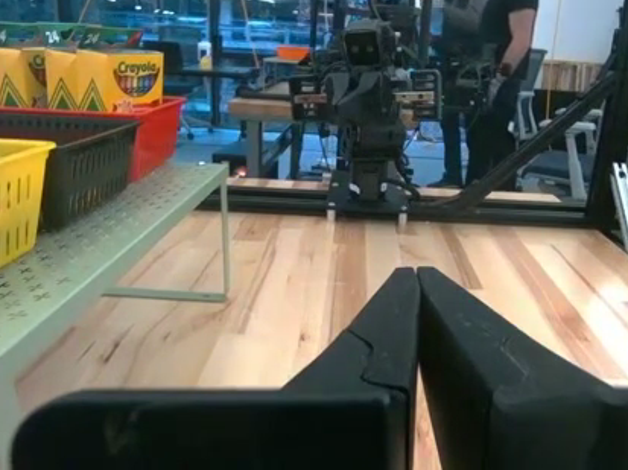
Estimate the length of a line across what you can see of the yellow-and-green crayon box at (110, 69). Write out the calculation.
True span ≈ 7.0 cm
Edge pixels: (76, 69), (161, 69)
Span in pixels = 161 − 76 = 85 px
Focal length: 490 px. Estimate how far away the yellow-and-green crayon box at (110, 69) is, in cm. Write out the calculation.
Depth = focal length × true span / span in pixels = 490 × 7.0 / 85 = 40.4 cm
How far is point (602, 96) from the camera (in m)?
0.709
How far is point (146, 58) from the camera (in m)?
0.419
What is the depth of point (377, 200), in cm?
76.1
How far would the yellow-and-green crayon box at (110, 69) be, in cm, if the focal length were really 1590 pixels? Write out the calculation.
Depth = focal length × true span / span in pixels = 1590 × 7.0 / 85 = 130.9 cm
